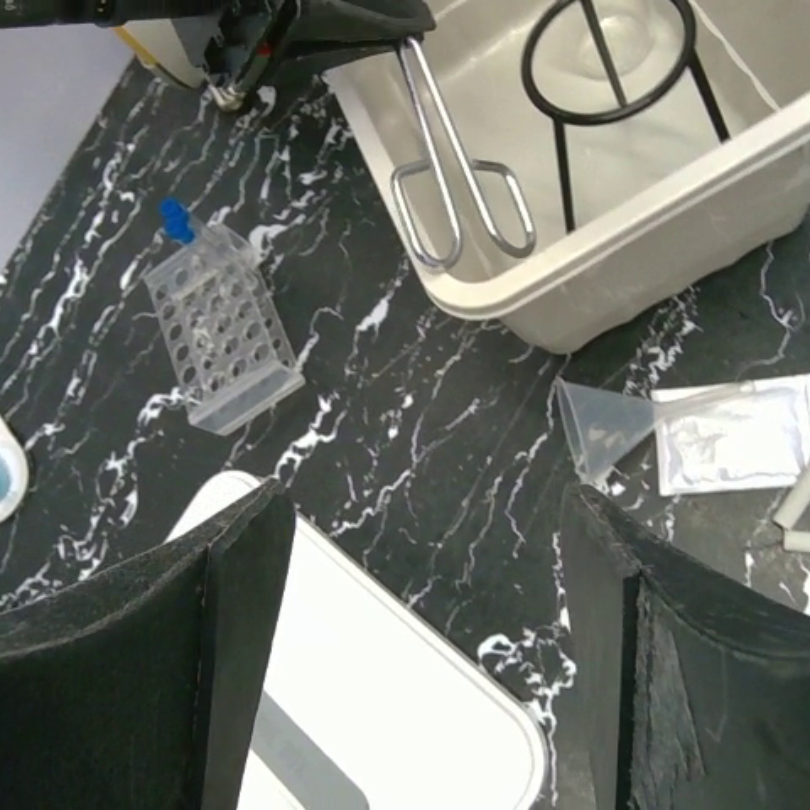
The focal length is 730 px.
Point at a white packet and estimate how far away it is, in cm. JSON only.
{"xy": [734, 448], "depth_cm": 39.1}
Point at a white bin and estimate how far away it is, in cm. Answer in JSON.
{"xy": [799, 54], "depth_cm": 33.7}
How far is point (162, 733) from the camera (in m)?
0.084
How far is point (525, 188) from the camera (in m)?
0.481
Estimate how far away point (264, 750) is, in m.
0.434
